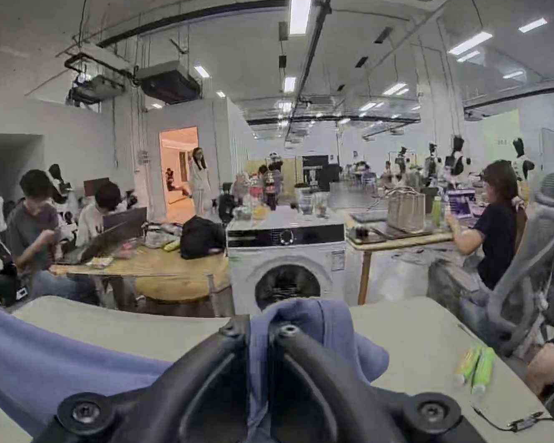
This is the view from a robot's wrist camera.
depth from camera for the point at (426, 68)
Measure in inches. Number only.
180.6

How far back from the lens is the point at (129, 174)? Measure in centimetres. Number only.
511.2

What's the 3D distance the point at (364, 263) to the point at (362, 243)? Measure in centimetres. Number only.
15.2

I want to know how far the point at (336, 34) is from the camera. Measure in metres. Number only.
5.567

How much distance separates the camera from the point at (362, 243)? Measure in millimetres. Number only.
1133

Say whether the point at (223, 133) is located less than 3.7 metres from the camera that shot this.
No.

